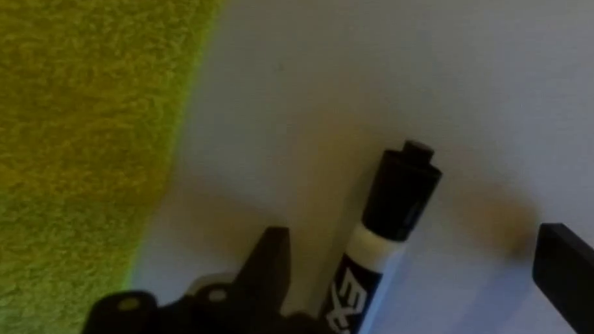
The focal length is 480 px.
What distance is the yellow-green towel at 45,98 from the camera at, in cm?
The depth is 13.7 cm.
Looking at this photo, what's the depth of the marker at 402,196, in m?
Roughly 0.143 m.
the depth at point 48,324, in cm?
Somewhere near 16.0 cm.
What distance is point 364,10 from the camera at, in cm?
The camera is 13.8 cm from point 364,10.
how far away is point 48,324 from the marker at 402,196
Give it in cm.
About 12.3 cm apart.
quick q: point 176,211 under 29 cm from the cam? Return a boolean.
true
